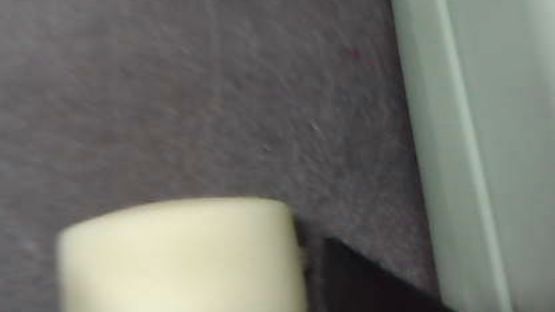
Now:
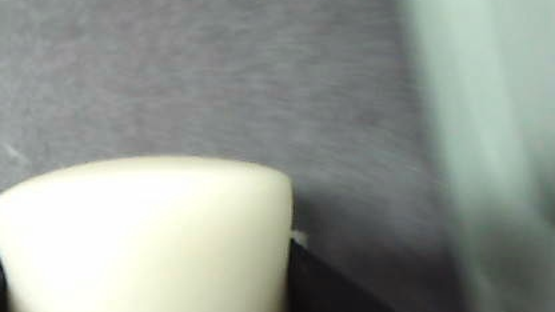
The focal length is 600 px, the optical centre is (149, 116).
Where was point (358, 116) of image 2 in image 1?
hidden
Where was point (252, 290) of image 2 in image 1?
moved
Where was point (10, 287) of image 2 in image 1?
on the gripper
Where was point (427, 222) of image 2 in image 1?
out of view
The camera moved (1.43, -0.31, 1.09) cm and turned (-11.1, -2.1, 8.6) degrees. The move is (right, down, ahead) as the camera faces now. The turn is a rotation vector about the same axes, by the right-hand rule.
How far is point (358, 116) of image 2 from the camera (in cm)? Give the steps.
In image 1: hidden, so can't triangulate
Estimated depth ≈ 17.0 cm
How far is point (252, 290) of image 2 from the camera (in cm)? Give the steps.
In image 1: it moved, so can't triangulate
Estimated depth ≈ 9.3 cm
